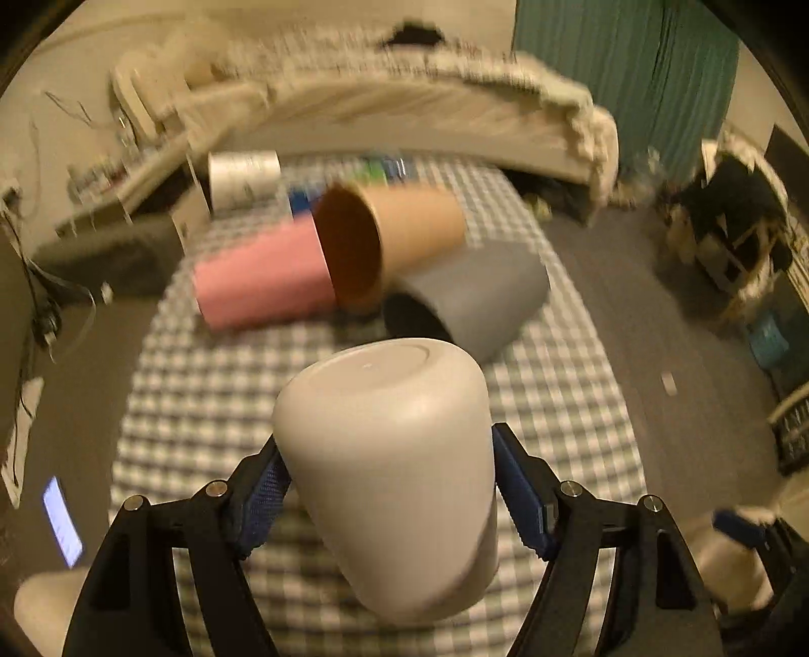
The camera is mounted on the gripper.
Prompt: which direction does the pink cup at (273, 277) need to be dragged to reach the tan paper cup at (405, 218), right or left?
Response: Right

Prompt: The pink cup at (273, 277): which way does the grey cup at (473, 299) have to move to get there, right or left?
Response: Left

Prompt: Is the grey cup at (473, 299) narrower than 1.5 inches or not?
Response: Nope

